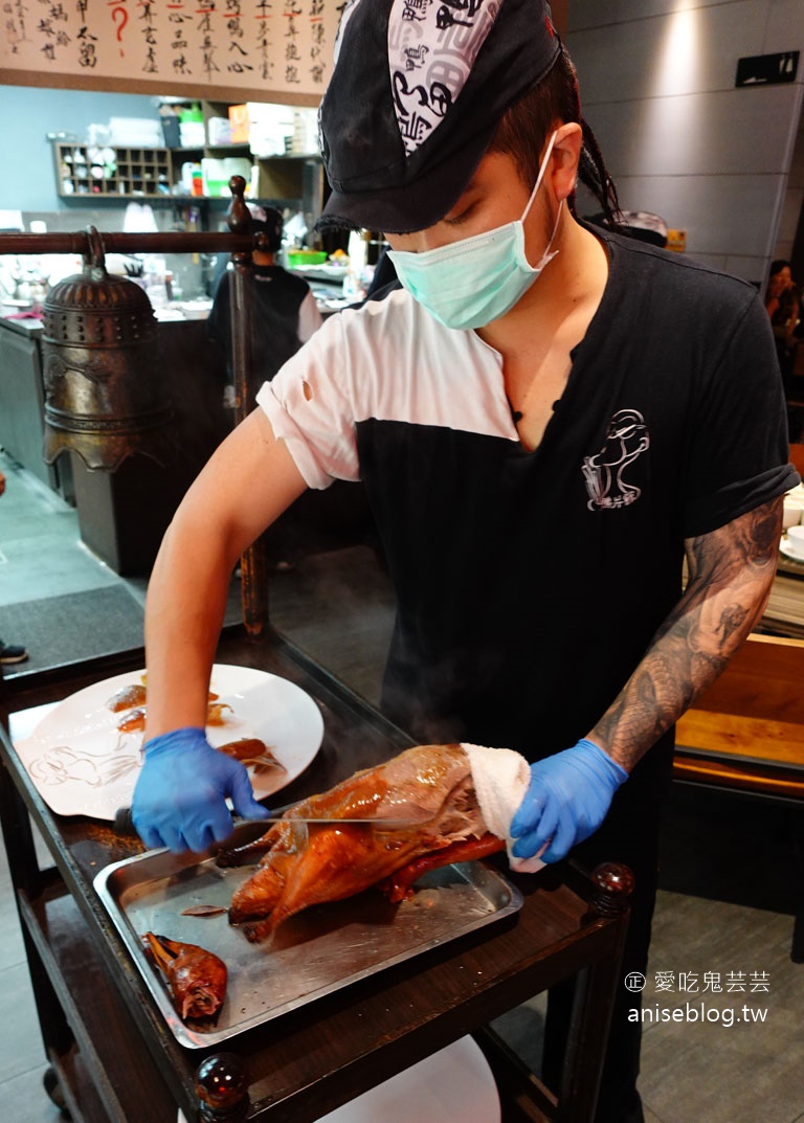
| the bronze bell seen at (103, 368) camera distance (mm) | 1212 |
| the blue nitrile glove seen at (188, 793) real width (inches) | 4.4 |
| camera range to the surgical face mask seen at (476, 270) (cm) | 104.4 |
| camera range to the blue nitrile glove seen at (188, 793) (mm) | 1019 |
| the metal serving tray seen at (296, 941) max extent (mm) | 337 |
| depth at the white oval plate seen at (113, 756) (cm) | 117.3 |
